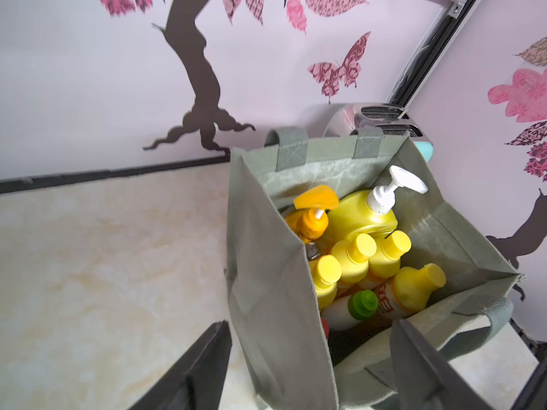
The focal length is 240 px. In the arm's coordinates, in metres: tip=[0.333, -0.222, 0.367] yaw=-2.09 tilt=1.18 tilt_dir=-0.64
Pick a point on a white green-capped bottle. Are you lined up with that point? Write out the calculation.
White green-capped bottle: at (360, 305)
Spot straight below the gripper: (242, 390)
Error right in the image ≈ 0.118 m
Error up in the image ≈ 0.073 m
Image right, in the arm's axes = (cos(yaw), sin(yaw)) = (cos(-2.09), sin(-2.09)) = (-0.496, -0.868)
Image up, in the arm's axes = (-sin(yaw), cos(yaw)) = (0.868, -0.496)
Move = error right × image right + error up × image up = 0.118 × (-0.496, -0.868) + 0.073 × (0.868, -0.496) = (0.005, -0.139) m
Goal = tip + move = (0.333, -0.222) + (0.005, -0.139) = (0.338, -0.361) m
Length of the move = √(0.005² + (-0.139)²) = 0.139 m
Lined up (within 0.02 m)? 0.139 ≥ 0.02, so no
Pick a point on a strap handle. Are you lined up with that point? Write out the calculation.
Strap handle: at (498, 319)
Spot straight below the gripper: (242, 390)
Error right in the image ≈ 0.188 m
Error up in the image ≈ 0.035 m
Image right, in the arm's axes = (cos(yaw), sin(yaw)) = (cos(-2.09), sin(-2.09)) = (-0.496, -0.868)
Image up, in the arm's axes = (-sin(yaw), cos(yaw)) = (0.868, -0.496)
Move = error right × image right + error up × image up = 0.188 × (-0.496, -0.868) + 0.035 × (0.868, -0.496) = (-0.063, -0.181) m
Goal = tip + move = (0.333, -0.222) + (-0.063, -0.181) = (0.270, -0.403) m
Length of the move = √((-0.063)² + (-0.181)²) = 0.192 m
Lined up (within 0.02 m)? 0.192 ≥ 0.02, so no
